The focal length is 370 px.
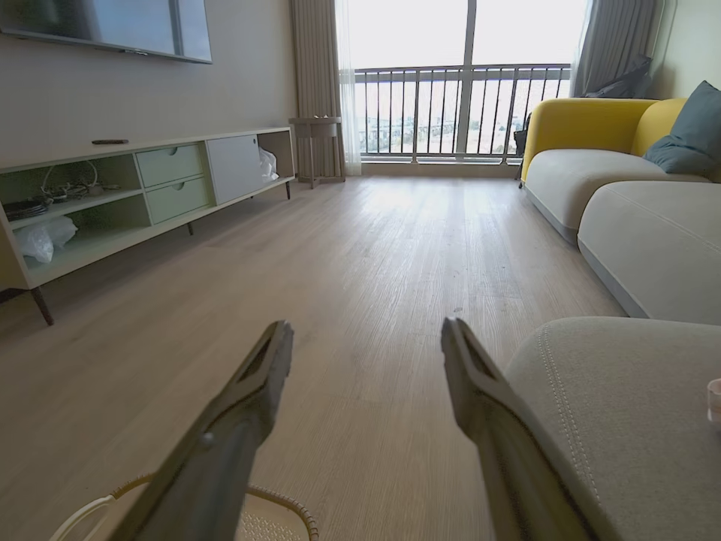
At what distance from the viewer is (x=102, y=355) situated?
105.8 cm

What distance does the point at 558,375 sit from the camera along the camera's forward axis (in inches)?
15.94

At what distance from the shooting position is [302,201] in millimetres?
2690

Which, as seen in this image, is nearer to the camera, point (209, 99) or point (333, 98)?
point (209, 99)

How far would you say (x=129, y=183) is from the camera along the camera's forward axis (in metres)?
1.471

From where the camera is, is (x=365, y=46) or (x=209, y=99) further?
(x=365, y=46)

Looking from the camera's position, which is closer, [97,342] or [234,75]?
[97,342]

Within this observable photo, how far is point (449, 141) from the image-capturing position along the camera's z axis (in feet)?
11.749

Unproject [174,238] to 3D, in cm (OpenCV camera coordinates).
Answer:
(-100.1, -17.1, 200.8)

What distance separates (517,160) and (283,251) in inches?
100.39

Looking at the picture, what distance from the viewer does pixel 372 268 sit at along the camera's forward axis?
1550 mm

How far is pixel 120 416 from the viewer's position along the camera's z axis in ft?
2.753

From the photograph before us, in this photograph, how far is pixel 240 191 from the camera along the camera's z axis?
210.2 centimetres

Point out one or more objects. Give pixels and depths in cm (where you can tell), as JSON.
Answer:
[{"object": "low media cabinet", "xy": [102, 203]}, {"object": "seat", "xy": [620, 406], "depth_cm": 33.3}, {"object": "balcony door", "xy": [462, 89], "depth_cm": 335.8}]

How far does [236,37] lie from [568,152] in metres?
2.286

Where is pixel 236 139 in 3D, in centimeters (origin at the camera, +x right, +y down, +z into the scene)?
(-66.4, -70.5, 200.2)

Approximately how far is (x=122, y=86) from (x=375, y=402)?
1.865m

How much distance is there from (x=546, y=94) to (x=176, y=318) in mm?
3431
